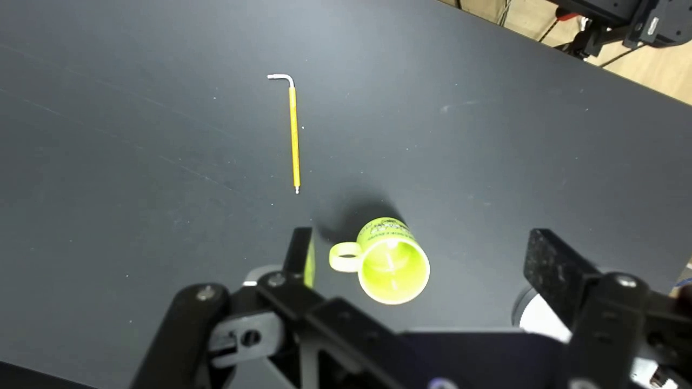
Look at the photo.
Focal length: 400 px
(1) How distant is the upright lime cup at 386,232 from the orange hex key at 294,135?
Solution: roughly 179 millimeters
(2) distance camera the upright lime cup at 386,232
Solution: roughly 498 millimeters
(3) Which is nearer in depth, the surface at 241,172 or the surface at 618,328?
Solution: the surface at 618,328
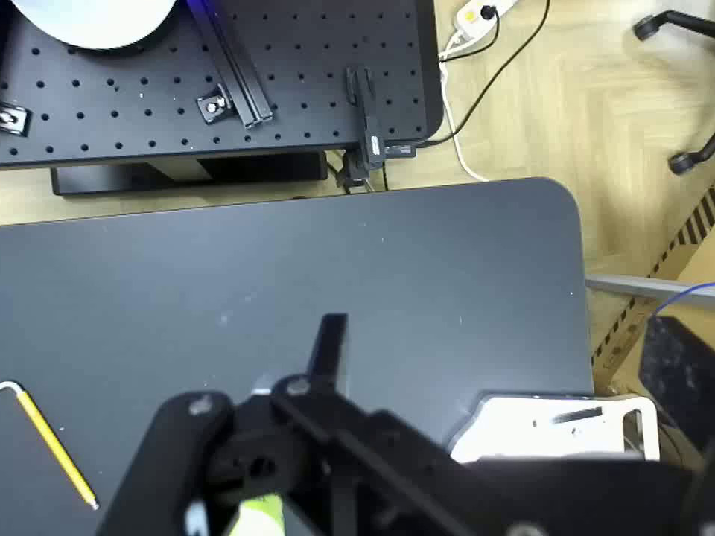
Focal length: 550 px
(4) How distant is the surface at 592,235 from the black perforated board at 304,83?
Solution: roughly 1196 millimeters
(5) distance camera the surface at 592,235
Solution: roughly 1518 millimeters
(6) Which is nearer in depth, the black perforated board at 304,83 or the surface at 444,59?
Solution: the black perforated board at 304,83
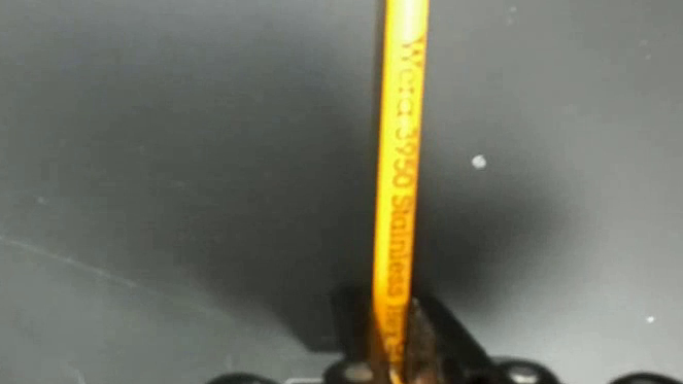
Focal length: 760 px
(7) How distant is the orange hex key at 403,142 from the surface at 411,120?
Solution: roughly 5 millimeters
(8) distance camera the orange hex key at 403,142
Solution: roughly 160 millimeters
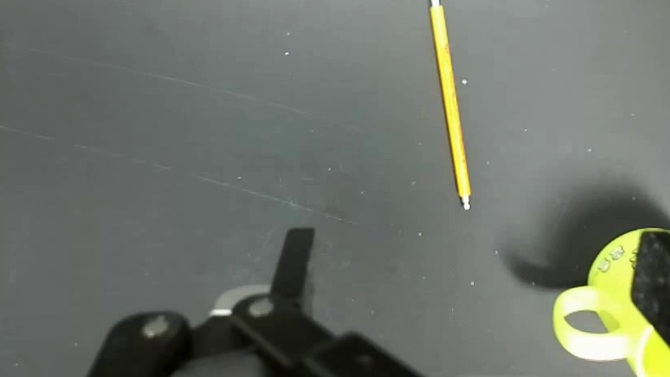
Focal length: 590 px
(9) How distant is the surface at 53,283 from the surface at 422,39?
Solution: roughly 338 millimeters
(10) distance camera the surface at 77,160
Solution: roughly 439 millimeters
